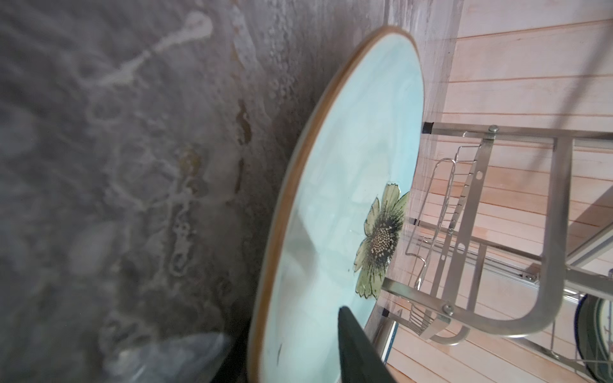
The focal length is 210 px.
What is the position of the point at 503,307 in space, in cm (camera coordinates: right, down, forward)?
(68.6, 34.6, 72.3)

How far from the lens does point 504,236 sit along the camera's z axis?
68.3 centimetres

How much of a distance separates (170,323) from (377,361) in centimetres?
6.2

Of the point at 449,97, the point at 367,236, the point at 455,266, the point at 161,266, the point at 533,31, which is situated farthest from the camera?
the point at 449,97

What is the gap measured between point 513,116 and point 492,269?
22.55 inches

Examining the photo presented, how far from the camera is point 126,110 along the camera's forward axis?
0.139 feet

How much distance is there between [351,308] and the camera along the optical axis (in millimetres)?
162

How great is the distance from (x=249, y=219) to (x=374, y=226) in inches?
4.48

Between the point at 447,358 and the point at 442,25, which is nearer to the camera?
the point at 442,25

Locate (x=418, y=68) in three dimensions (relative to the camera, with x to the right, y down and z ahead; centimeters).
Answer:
(6.4, -6.5, 11.6)

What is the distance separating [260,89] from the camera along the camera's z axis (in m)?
0.07

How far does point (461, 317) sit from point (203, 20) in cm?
26.5

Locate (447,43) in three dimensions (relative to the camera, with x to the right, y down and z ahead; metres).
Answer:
(0.213, -0.209, 0.310)

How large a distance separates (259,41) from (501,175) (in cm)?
71.5

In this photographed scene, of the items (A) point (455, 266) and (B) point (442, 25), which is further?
(B) point (442, 25)

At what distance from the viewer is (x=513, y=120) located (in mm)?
448

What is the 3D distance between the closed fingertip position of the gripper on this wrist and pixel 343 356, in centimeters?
2.3

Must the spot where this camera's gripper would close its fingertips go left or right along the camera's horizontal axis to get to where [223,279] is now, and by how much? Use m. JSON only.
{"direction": "left", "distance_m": 0.026}

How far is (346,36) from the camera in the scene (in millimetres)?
97

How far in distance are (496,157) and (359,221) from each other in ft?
1.94

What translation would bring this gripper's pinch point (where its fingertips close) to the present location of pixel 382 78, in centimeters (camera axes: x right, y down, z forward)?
(3.7, -10.0, 0.1)

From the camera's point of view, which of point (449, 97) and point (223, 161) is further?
point (449, 97)

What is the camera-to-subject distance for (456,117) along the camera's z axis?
49.8cm

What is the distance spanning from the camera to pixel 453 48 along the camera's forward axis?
372mm

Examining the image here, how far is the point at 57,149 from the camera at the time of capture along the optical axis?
3.6 centimetres

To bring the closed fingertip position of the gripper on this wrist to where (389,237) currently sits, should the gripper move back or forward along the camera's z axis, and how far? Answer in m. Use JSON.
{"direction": "forward", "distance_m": 0.098}

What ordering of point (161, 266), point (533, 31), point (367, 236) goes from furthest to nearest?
point (533, 31) → point (367, 236) → point (161, 266)
